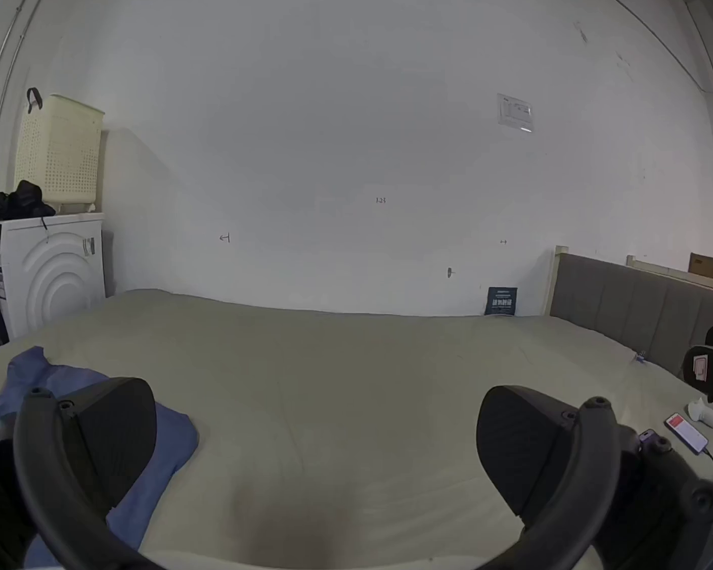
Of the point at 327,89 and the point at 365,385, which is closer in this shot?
the point at 365,385

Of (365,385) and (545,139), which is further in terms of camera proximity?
(545,139)

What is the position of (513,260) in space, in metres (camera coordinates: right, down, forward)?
(0.765, -0.097, 1.269)

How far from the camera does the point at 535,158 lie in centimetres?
116.5

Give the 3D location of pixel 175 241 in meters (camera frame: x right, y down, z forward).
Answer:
(-0.792, -0.176, 1.081)

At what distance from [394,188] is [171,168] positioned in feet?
3.210

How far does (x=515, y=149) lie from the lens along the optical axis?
114.3 cm

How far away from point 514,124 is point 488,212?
1.556ft

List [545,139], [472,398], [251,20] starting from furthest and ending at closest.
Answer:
[545,139] → [251,20] → [472,398]

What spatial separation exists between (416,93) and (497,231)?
71.5 centimetres

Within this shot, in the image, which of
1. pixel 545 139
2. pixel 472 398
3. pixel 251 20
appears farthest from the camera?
pixel 545 139

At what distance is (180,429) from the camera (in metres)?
0.392

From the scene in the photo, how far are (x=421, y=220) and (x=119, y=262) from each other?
4.719 feet

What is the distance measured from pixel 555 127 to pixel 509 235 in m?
0.677

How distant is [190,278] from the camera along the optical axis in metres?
1.125

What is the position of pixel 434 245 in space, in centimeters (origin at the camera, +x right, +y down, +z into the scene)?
(33.9, -16.3, 120.6)

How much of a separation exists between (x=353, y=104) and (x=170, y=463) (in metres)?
1.272

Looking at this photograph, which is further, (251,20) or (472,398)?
(251,20)

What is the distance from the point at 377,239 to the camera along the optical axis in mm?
1172

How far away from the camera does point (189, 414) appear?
0.444 meters

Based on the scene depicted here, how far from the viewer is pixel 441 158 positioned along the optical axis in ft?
3.671

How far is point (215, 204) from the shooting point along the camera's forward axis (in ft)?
3.492

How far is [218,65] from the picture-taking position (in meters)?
0.902
